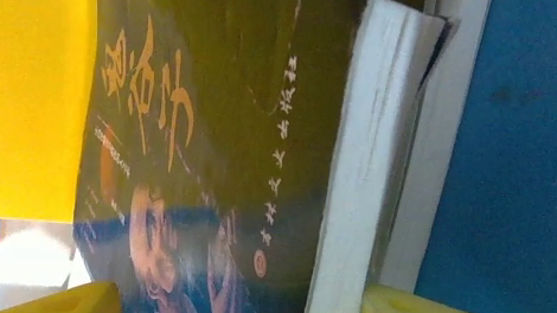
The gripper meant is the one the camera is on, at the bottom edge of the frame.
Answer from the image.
[request] Please estimate the fingertips' distance from the cover located at 219,85.
[A] 4.4 inches [B] 2.0 inches [C] 0.4 inches [D] 0.9 inches
[reply] B
